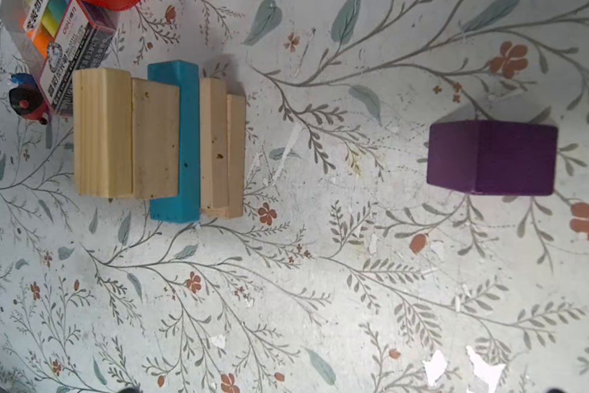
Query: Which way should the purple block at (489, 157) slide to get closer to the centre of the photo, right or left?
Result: left
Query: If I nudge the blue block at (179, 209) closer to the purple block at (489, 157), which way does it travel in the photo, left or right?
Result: right
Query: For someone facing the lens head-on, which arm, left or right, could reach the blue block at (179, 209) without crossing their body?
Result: right
